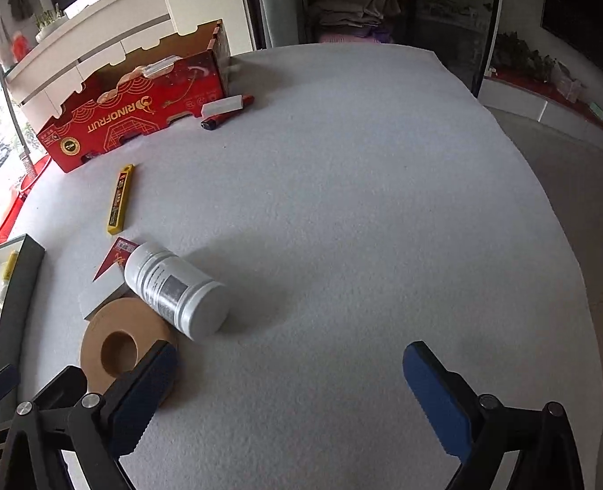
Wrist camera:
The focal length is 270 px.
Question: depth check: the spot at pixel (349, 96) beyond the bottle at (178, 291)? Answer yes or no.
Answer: Yes

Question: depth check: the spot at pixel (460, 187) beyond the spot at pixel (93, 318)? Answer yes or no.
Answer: Yes

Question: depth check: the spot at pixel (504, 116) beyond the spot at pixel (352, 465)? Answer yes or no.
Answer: Yes

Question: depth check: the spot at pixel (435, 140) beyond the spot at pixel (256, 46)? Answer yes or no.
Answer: No

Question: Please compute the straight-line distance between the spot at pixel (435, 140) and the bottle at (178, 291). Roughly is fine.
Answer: Around 28 cm.

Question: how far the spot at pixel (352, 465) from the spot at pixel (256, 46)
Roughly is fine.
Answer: 107 cm or so.

